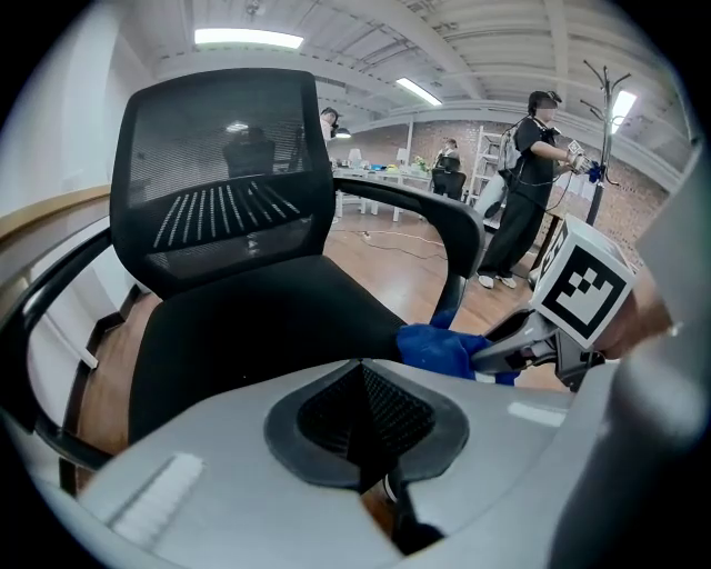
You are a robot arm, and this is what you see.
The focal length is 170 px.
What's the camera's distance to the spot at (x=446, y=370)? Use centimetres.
17.7 centimetres.
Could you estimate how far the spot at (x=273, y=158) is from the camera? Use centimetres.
29.1 centimetres.
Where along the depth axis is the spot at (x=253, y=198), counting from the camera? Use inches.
11.8 inches.
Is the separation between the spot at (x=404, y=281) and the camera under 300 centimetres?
Yep.
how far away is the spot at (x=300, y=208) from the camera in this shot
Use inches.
13.8 inches.
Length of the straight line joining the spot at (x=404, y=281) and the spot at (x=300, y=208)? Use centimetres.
99.3 centimetres.
